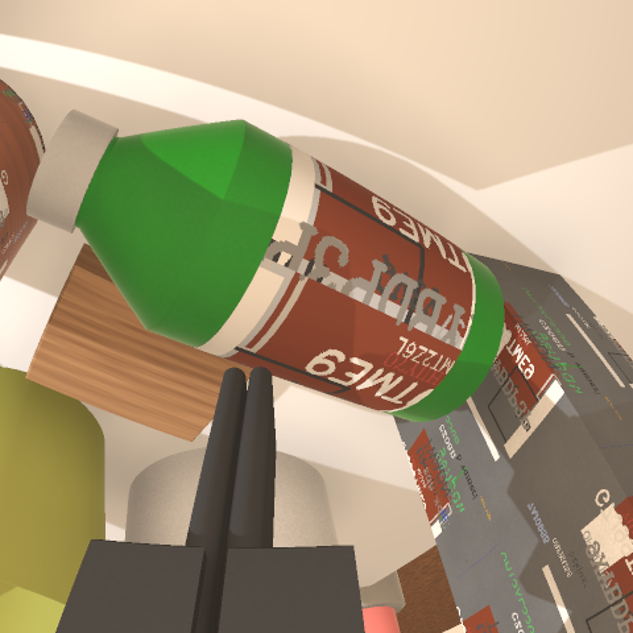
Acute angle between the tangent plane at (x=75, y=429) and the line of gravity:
6 degrees
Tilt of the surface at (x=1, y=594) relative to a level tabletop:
86 degrees
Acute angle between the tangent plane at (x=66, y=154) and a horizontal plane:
37 degrees
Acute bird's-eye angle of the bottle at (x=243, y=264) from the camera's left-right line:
34 degrees
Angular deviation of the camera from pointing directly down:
40 degrees
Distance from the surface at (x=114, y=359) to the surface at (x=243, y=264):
9 centimetres
